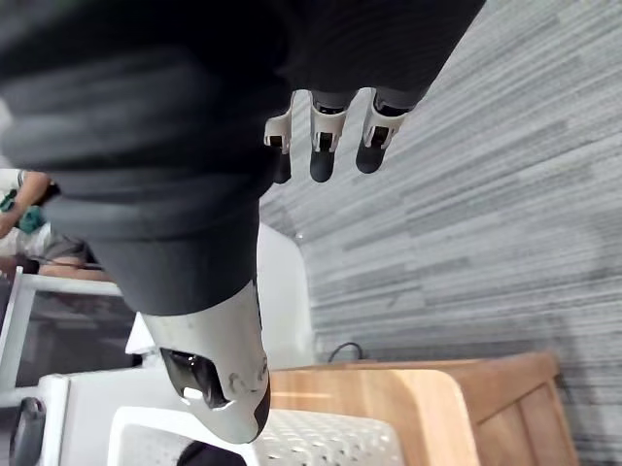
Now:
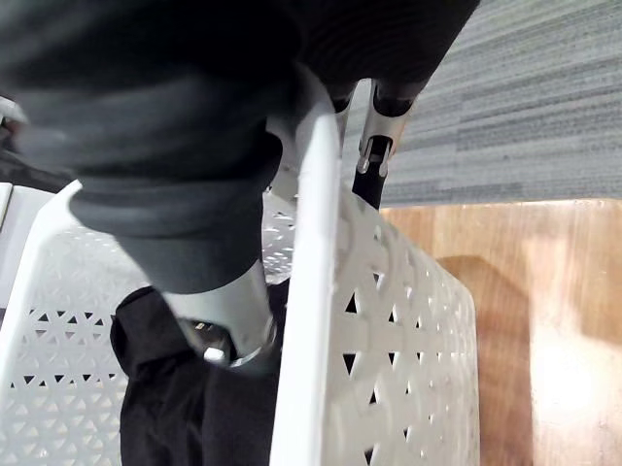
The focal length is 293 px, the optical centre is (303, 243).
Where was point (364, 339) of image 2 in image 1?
out of view
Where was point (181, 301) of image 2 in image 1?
on the gripper
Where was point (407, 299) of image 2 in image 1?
out of view
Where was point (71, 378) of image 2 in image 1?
out of view
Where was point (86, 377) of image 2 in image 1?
out of view
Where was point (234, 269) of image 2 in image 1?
on the gripper
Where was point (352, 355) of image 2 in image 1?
out of view
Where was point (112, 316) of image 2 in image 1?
out of view
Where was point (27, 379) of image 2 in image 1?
out of view
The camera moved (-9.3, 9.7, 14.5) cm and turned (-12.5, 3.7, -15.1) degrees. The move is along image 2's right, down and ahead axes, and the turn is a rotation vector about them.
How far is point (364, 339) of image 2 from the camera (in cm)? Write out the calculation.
Match in image 1: out of view, so can't triangulate
Estimated depth ≈ 7.0 cm
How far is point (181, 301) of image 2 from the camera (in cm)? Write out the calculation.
Match in image 1: it moves with the camera, so can't triangulate
Estimated depth ≈ 6.2 cm
